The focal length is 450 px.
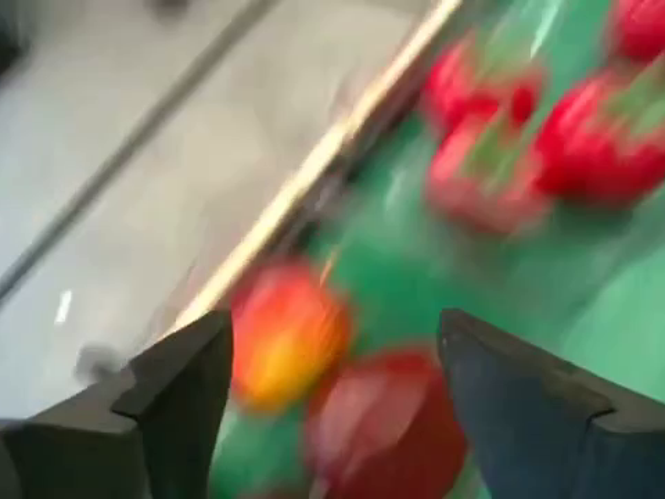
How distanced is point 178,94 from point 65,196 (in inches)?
23.51

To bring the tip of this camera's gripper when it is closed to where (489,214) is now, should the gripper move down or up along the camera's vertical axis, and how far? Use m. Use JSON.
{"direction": "up", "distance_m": 0.039}

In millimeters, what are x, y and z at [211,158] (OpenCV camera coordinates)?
(-409, -305, 1485)

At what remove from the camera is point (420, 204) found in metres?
0.300

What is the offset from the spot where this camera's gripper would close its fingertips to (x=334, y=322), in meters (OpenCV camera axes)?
(-0.002, 0.016, 0.110)

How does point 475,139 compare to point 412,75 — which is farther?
point 412,75

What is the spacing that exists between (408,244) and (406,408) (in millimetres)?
128

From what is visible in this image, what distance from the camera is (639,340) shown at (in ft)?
0.799

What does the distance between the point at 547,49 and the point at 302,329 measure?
0.859 ft

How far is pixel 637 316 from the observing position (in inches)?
9.76

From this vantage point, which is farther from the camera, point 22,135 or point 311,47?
point 22,135

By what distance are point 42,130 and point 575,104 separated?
7.248ft

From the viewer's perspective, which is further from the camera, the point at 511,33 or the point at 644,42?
the point at 511,33

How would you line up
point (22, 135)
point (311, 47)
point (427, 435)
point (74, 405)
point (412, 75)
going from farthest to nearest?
point (22, 135), point (311, 47), point (412, 75), point (427, 435), point (74, 405)

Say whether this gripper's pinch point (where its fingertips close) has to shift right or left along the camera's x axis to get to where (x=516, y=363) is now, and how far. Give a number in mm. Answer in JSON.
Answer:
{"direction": "right", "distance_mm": 29}

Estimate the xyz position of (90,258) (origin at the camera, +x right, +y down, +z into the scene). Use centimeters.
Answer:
(-82.3, 3.1, 146.6)

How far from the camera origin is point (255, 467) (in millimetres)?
250

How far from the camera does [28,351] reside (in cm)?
139.4

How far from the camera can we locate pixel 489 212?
0.248 m

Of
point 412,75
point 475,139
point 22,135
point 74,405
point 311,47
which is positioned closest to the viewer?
point 74,405

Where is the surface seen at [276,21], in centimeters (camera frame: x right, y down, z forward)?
(-20.9, -84.0, 164.3)

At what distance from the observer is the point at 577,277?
0.262 metres

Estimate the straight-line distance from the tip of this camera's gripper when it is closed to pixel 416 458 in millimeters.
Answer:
107

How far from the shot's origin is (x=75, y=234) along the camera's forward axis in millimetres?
1524

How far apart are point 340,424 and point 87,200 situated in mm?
1674

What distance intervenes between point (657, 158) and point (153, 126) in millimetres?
1672

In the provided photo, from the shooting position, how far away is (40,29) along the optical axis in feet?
7.089
